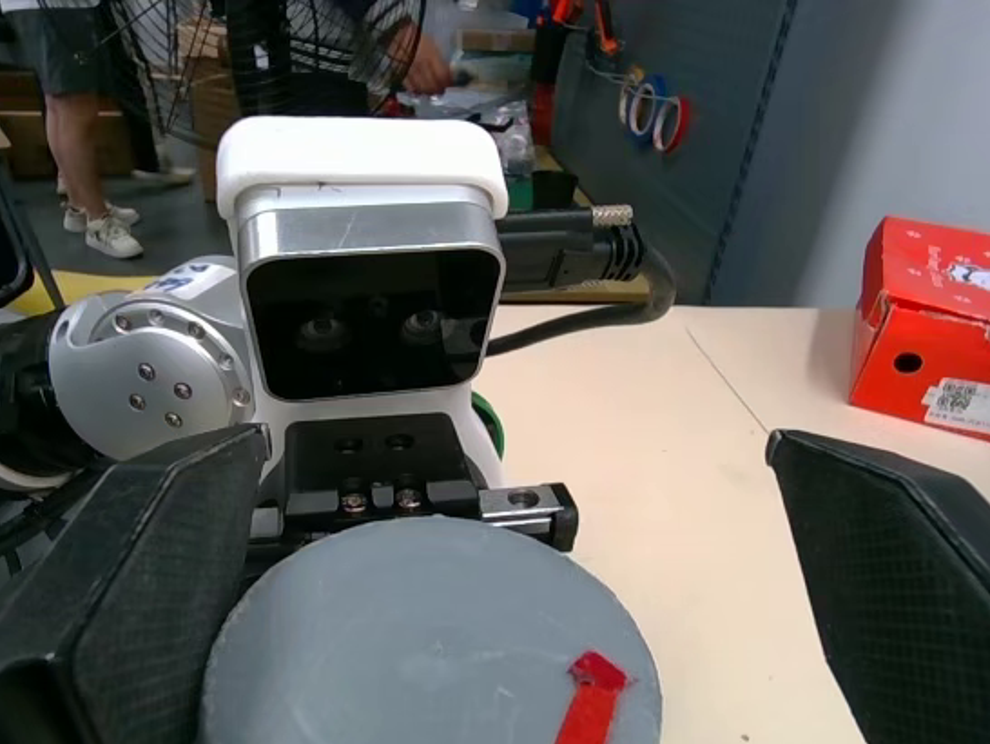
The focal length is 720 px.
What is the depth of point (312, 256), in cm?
11.0
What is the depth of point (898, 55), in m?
0.875
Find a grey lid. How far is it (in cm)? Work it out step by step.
Location: (425, 697)
Edge pixels: (203, 694), (660, 694)
Size in pixels = 660 - 203 = 457 px
Actual size ≈ 4.6 cm
Distance from the camera = focal length × actual size / size in pixels = 720 × 4.6 / 457 = 7.2 cm
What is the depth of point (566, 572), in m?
0.086
